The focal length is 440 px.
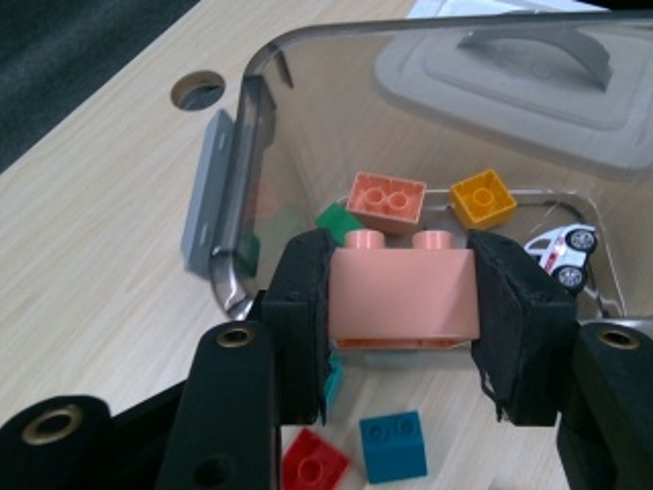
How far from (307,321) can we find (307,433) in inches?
7.31

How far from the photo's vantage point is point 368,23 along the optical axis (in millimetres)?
224

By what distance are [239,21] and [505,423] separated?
41.9 centimetres

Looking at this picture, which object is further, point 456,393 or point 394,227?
point 394,227

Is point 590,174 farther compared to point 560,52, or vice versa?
point 590,174

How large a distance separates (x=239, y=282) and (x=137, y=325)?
173 mm

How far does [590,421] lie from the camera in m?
0.066

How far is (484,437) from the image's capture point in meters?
0.245

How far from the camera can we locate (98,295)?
1.050 ft

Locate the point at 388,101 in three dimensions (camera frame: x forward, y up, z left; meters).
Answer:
(0.258, 0.085, -0.037)

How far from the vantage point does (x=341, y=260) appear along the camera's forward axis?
0.352ft

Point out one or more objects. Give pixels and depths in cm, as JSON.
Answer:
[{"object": "salmon brick", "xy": [398, 299], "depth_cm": 10.3}]

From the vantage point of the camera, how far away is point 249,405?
0.192ft

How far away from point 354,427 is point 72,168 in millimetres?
306

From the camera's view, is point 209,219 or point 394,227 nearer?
point 209,219

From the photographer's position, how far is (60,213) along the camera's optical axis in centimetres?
35.8

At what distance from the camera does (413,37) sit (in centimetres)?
22.0

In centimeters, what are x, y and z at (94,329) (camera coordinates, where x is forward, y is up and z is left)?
(30.9, -5.7, 15.5)
